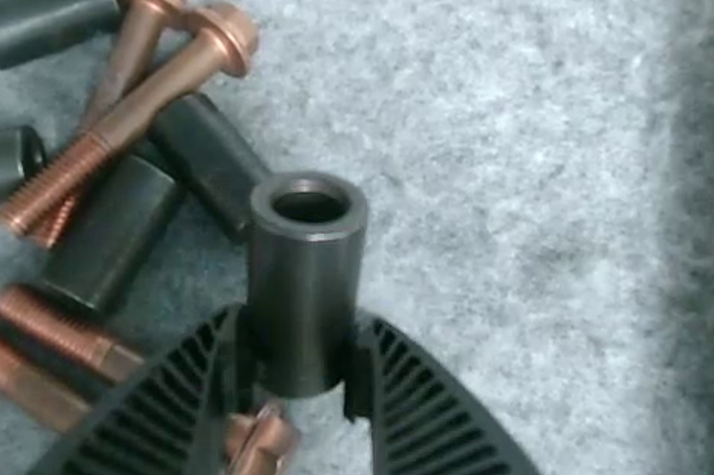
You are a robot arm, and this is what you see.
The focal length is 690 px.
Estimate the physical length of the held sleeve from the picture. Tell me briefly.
close to 4.1 cm
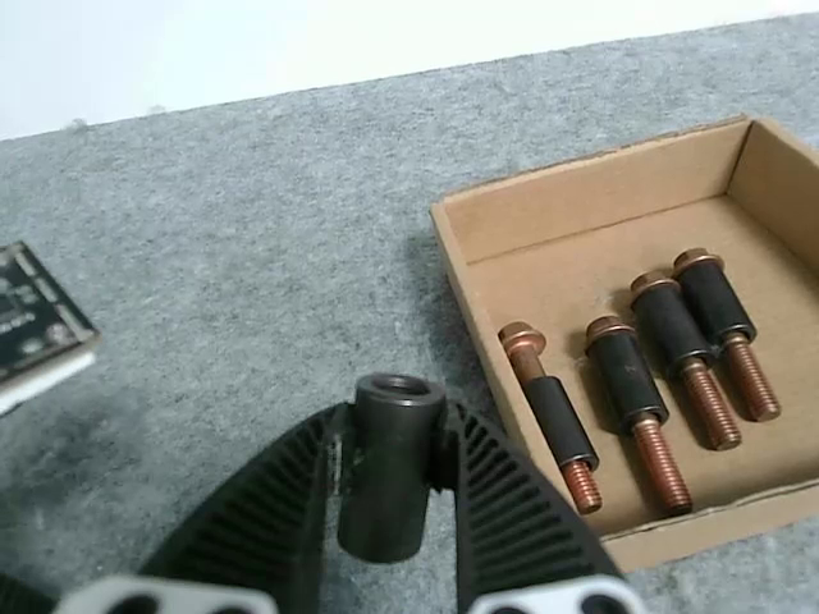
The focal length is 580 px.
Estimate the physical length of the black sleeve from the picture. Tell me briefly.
close to 4.0 cm
